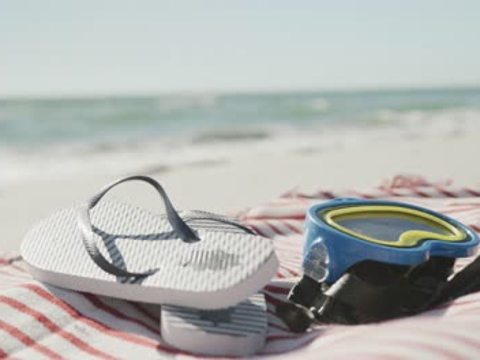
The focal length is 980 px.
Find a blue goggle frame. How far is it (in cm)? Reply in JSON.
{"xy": [363, 247], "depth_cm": 88.2}
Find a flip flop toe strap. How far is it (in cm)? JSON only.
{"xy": [93, 236], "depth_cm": 91.6}
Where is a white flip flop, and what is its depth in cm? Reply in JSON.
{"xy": [149, 252], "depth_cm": 90.9}
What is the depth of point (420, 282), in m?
0.890
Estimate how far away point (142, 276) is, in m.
0.879
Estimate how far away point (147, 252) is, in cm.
90.9
